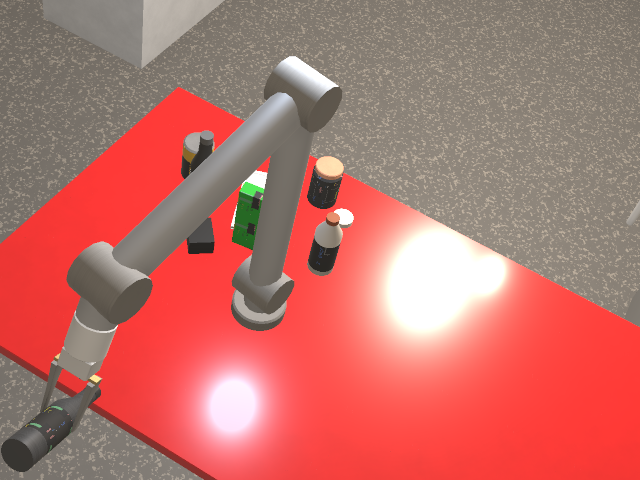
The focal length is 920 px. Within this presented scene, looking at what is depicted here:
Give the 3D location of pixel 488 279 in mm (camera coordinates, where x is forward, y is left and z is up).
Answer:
(2214, -404, -95)

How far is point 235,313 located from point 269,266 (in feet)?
0.599

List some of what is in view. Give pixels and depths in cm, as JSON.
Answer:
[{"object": "jar", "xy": [325, 182], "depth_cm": 219.1}, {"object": "bottle", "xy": [325, 245], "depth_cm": 205.1}]

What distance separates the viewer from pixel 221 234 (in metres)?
2.163

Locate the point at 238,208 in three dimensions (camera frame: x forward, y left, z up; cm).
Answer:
(206.3, 18.2, 7.0)

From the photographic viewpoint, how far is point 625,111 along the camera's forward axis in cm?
387.4

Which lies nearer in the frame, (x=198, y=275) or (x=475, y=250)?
(x=198, y=275)

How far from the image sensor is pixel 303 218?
2.239 meters

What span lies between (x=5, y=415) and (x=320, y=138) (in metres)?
1.530

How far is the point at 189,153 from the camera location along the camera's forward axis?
2.176 meters

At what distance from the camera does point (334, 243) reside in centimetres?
204.9

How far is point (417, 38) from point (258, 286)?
231.2 centimetres

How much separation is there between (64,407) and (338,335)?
2.183 ft

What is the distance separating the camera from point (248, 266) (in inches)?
76.40

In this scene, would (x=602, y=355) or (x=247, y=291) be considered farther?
(x=602, y=355)

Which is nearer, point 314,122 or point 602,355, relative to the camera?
point 314,122

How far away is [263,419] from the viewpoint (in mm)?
1869

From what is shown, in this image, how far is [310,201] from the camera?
7.421 ft
